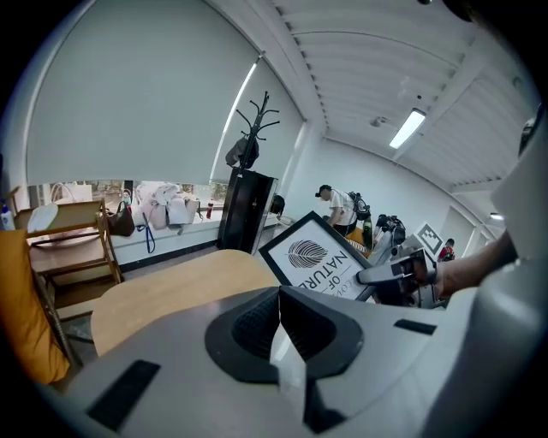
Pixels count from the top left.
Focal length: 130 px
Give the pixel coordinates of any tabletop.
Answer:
(170, 287)
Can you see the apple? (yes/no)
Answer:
No
